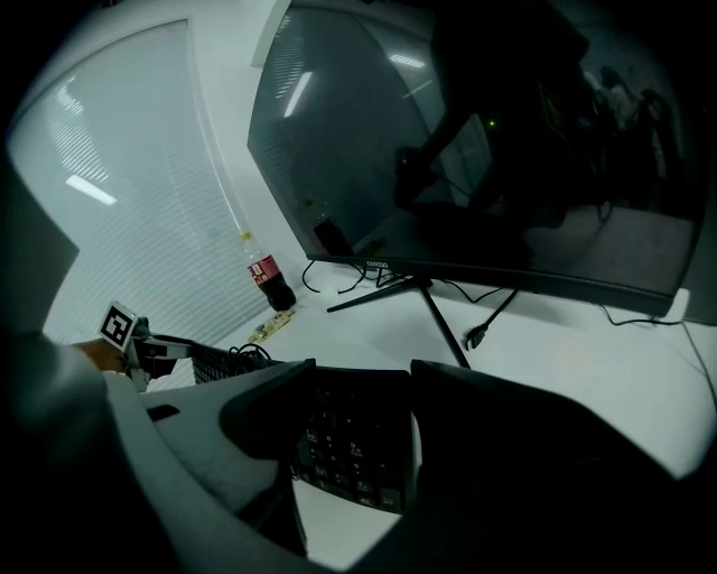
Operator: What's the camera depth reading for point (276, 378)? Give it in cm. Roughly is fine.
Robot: Around 6 centimetres.
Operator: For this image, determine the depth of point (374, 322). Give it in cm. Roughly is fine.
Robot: Around 30 centimetres.
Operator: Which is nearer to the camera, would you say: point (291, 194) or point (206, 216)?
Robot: Point (291, 194).
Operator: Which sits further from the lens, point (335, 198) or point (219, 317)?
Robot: Point (219, 317).
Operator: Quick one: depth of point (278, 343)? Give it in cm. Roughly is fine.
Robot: Around 35 centimetres.
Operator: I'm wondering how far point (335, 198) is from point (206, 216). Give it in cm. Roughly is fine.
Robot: Around 56 centimetres.
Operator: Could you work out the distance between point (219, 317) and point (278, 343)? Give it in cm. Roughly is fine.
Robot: Around 37 centimetres.
